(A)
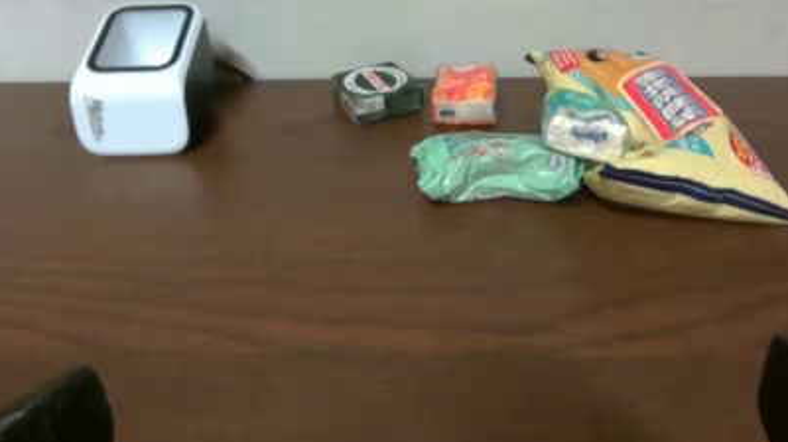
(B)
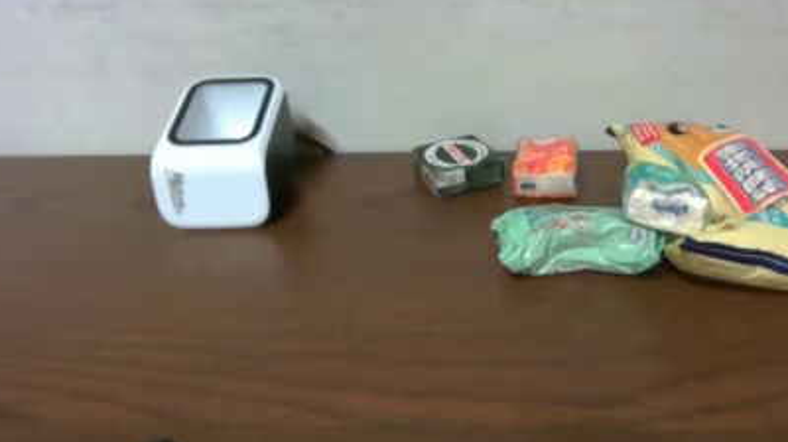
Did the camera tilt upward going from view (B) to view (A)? no
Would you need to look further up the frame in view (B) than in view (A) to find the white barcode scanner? no
